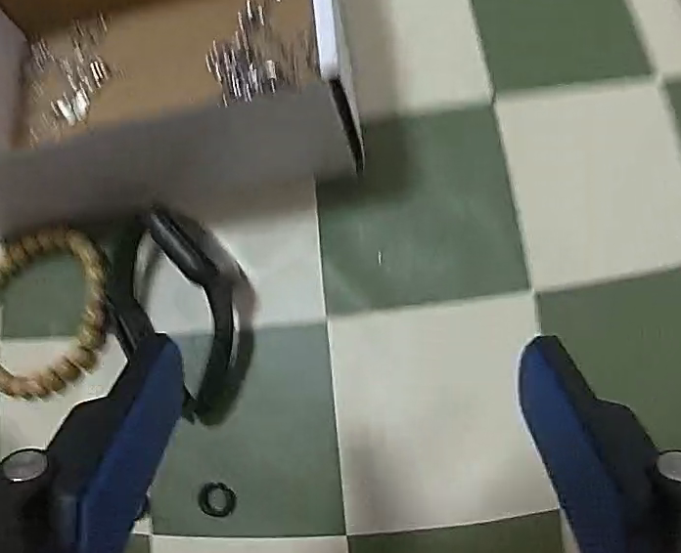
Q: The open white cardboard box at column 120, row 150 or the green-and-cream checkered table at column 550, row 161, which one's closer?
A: the open white cardboard box
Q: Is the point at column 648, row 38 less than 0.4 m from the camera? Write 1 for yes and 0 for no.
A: 1
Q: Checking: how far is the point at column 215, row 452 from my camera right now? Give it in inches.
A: 8.6 in
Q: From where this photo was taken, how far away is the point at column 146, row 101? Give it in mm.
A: 259 mm
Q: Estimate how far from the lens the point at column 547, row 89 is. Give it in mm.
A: 231 mm
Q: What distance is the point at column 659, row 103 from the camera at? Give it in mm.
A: 221 mm
